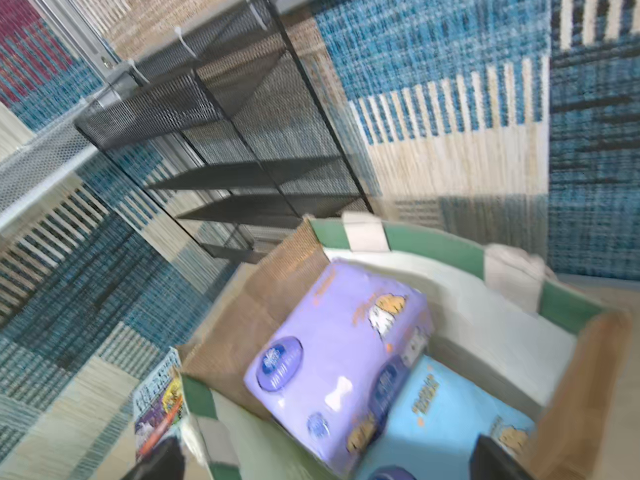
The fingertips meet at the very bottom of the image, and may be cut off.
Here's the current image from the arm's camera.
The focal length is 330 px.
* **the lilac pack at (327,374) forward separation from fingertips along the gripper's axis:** 130 mm
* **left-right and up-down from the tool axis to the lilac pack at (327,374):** 1 mm left / 87 mm down
